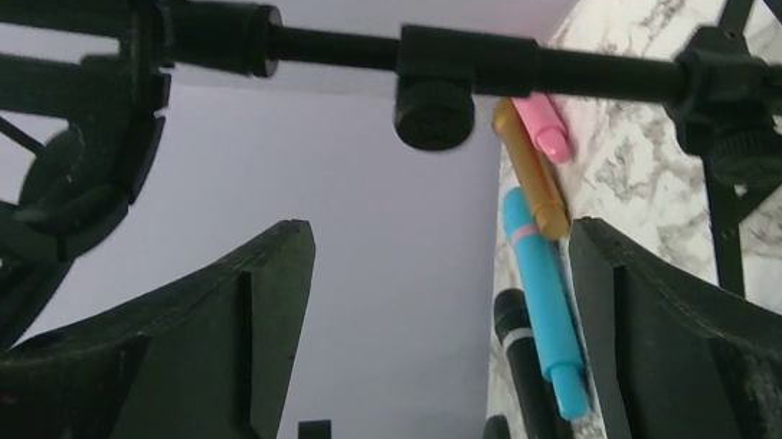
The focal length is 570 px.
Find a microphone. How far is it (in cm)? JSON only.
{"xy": [549, 433], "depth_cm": 43.2}
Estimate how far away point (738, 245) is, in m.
0.205
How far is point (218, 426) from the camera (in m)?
0.089
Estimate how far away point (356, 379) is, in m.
0.813
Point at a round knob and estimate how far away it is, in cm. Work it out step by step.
Position in the image: (434, 111)
Endpoints: (395, 115), (474, 115)
Size in pixels = 474 - 395 = 79 px
True size: about 2.2 cm
Depth = focal length * true size / size in pixels = 570 * 2.2 / 79 = 15.9 cm
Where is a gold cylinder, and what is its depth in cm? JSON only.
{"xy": [533, 172], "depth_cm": 54.3}
